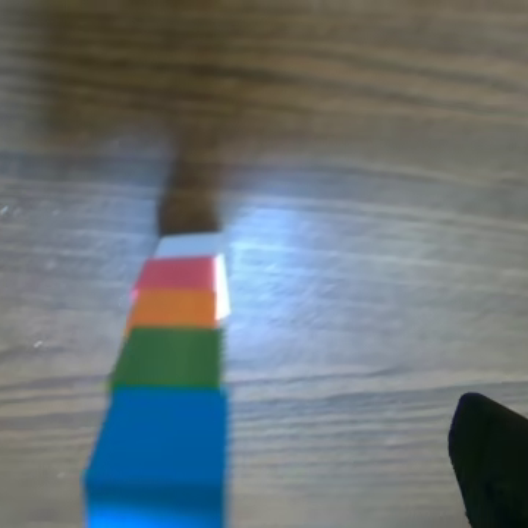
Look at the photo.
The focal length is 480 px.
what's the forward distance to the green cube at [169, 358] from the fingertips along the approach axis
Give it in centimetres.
Approx. 2.6 cm
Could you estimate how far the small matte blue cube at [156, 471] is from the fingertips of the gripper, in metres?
Approx. 0.017 m
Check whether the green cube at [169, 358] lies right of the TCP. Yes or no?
No
